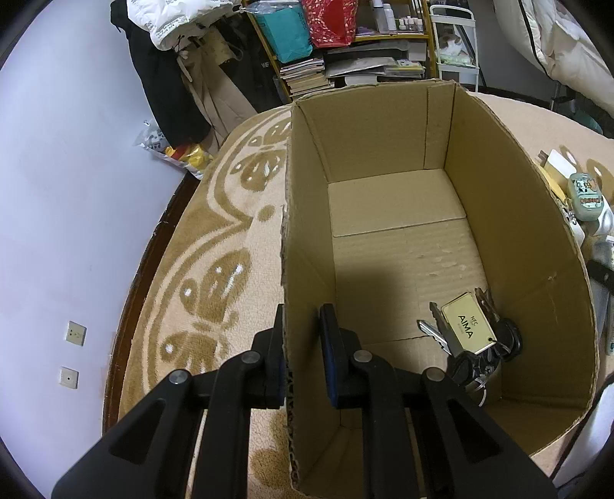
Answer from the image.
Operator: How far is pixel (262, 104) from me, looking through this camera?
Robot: 95.4 centimeters
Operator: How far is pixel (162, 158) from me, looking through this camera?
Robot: 89.7 centimeters
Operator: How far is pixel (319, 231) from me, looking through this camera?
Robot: 16.9 centimeters
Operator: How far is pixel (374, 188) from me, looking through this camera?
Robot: 23.7 centimeters
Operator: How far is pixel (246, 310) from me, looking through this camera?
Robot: 22.8 centimeters
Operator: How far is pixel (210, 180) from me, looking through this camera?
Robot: 39.2 centimeters
